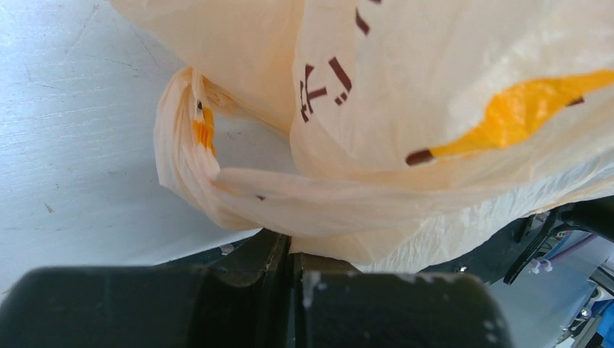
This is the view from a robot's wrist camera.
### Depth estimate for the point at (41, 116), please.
Approximately 10.3 centimeters

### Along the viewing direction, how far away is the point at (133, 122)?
Approximately 11.7 centimeters

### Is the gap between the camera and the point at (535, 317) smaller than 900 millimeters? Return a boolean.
True

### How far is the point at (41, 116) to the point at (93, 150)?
Approximately 1.8 centimeters

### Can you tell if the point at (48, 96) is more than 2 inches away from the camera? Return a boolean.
True

